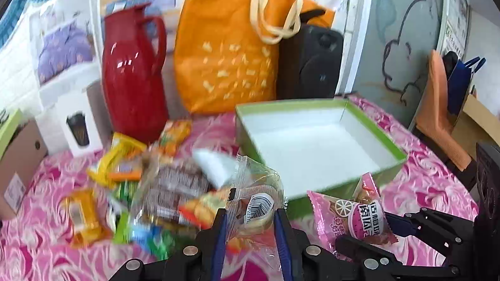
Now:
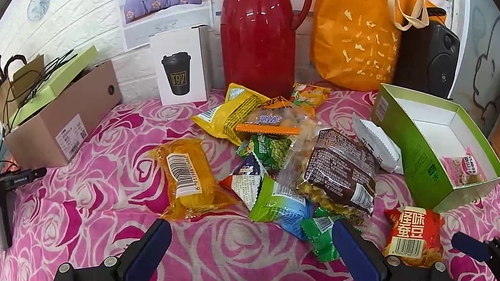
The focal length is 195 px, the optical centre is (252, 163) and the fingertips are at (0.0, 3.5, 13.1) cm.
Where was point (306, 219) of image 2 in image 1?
[149, 239]
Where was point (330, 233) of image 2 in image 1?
[162, 247]
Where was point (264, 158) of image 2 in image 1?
[127, 197]
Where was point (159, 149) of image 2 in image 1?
[67, 199]
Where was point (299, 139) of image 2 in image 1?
[146, 179]
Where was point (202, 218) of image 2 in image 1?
[92, 245]
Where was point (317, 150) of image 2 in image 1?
[150, 189]
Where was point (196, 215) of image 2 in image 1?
[89, 244]
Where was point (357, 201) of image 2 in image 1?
[183, 221]
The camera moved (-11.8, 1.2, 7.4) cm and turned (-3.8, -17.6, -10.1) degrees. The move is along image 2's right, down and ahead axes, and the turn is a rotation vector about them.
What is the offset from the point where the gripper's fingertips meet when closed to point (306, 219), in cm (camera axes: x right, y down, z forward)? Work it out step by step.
Same point in image 1: (149, 239)
Lens distortion: too large to triangulate
Depth ≈ 16.0 cm
Right of the camera ≈ 4.7 cm
Down from the camera ≈ 4.9 cm
From the fingertips = (right, down, depth) − fingertips = (4.7, 4.9, 16.0) − (0.0, 3.5, 13.1) = (4.7, 1.4, 2.9) cm
Would the fingertips close on that exact spot? no
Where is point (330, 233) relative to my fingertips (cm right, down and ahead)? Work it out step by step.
Same point in image 1: (162, 247)
Lens distortion: too large to triangulate
Depth ≈ 14.1 cm
Right of the camera ≈ 6.3 cm
Down from the camera ≈ 5.6 cm
From the fingertips = (right, down, depth) − fingertips = (6.3, 5.6, 14.1) − (0.0, 3.5, 13.1) = (6.3, 2.1, 1.0) cm
Would the fingertips close on that exact spot? no
